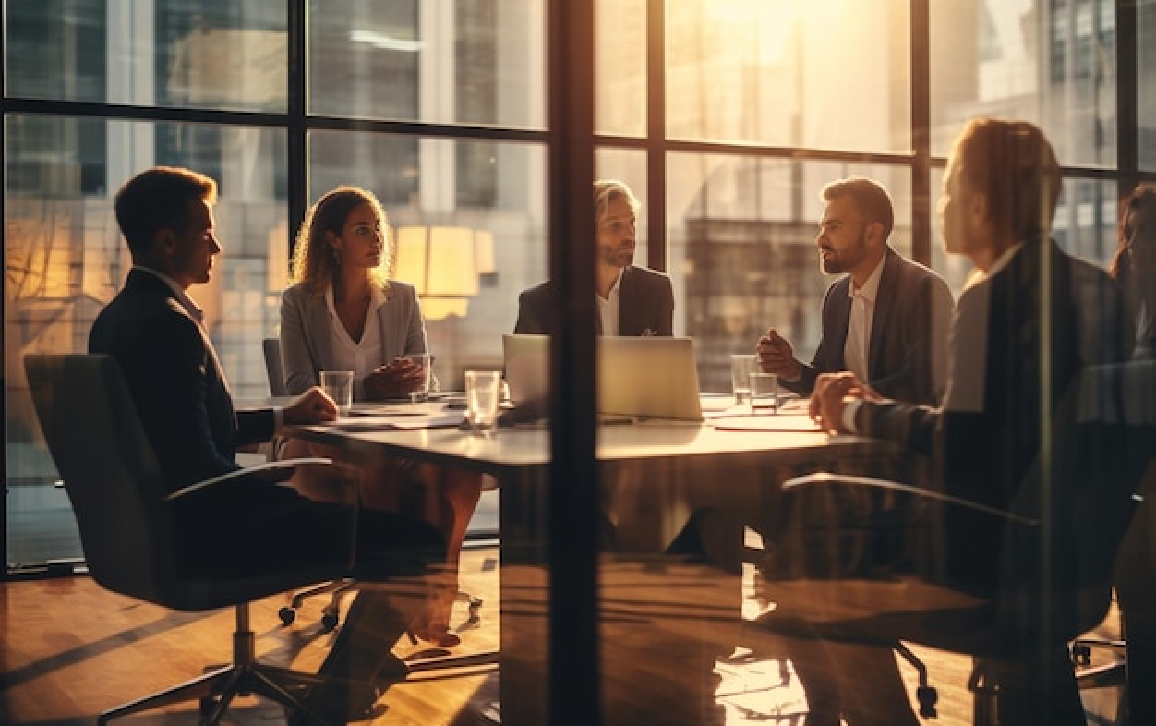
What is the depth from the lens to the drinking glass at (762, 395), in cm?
350.6
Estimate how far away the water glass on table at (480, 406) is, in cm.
313.3
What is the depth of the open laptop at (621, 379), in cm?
274.0
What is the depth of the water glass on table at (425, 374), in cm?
434.8
